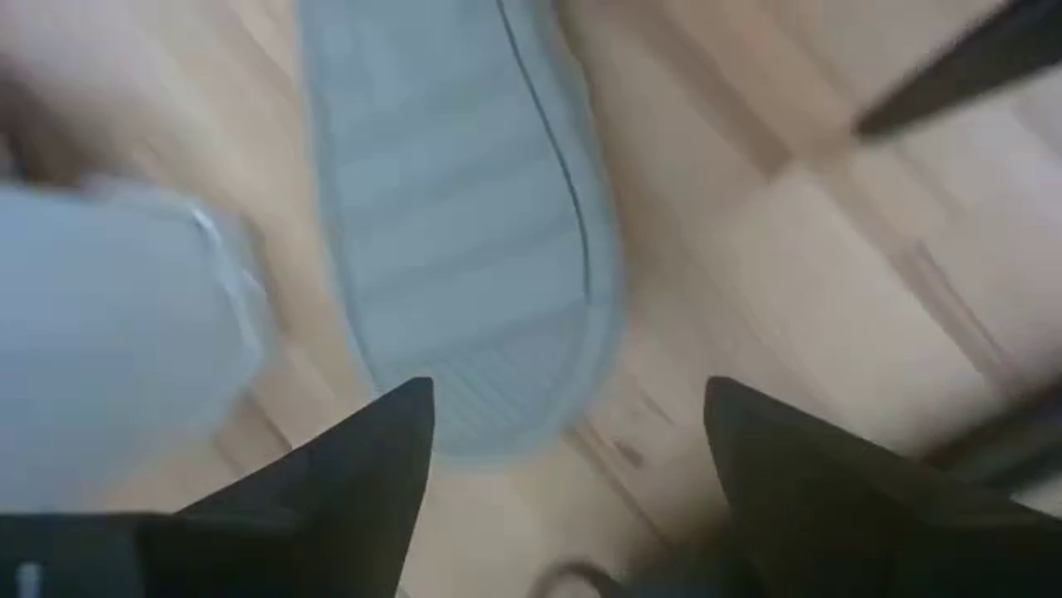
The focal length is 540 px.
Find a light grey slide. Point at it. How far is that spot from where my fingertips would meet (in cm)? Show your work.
Where the fingertips would meet: pixel (579, 394), depth ≈ 10.9 cm
Light grey slide: pixel (470, 215), depth ≈ 17.5 cm
Forward = object depth - fingertip depth = 17.5 - 10.9 = 6.6 cm
Right of the fingertips ≈ -2.9 cm
Down from the fingertips ≈ -4.7 cm
Straight-line distance = sqrt(forward^2 + right^2 + down^2) = sqrt(6.6^2 + (-2.9)^2 + (-4.7)^2) = 8.6 cm
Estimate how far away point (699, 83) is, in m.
0.200
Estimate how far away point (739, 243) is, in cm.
20.5
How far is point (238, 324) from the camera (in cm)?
26.2
